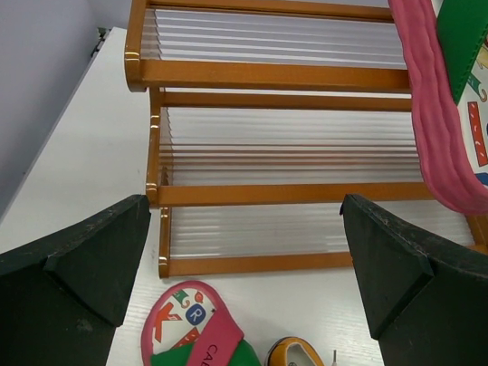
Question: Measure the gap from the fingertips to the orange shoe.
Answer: about 31.7 cm

